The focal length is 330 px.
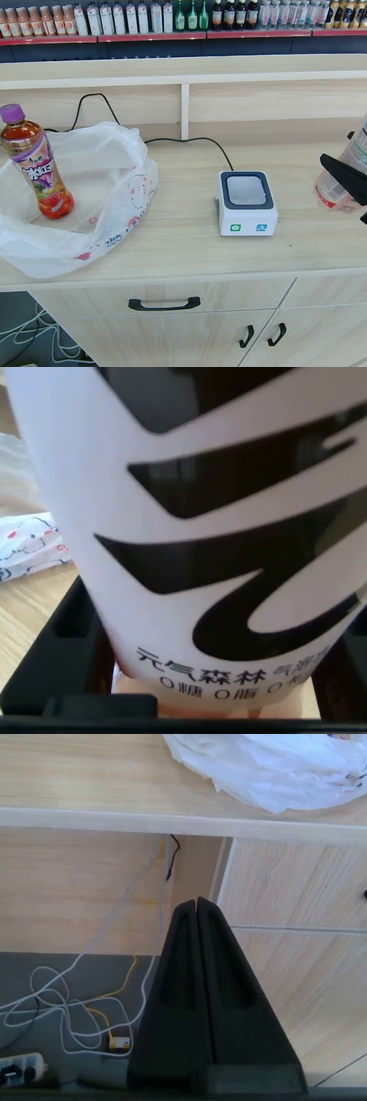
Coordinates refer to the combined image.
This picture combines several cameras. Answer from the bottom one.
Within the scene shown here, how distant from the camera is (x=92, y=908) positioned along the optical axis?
1082 millimetres

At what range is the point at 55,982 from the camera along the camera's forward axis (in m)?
1.194

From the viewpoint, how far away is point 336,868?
334 millimetres

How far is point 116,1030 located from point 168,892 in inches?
19.60

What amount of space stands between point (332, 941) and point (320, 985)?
12.1 cm

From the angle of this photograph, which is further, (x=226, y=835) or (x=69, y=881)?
(x=69, y=881)

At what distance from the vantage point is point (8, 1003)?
1125mm

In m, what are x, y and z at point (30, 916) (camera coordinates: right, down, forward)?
(-0.506, -0.001, 1.105)

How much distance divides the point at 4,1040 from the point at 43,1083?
201 millimetres

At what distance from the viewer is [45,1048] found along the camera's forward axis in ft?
3.471

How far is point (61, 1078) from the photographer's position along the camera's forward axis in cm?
101.2

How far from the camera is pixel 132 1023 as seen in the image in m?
1.136

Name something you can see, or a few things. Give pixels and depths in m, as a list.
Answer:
- drawers (336, 887): 0.355 m

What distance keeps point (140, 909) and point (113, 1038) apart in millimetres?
435

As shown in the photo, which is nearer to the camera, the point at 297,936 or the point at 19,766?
the point at 19,766

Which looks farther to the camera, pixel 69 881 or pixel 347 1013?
pixel 69 881

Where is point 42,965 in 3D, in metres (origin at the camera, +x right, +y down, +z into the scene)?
(-0.520, 0.180, 1.225)

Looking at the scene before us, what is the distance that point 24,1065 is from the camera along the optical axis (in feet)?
3.273
